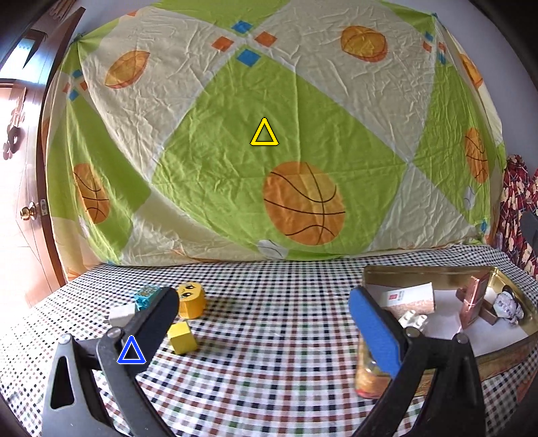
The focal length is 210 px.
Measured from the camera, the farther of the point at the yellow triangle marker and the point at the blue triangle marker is the point at the yellow triangle marker.
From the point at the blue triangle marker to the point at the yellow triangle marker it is 14 in.
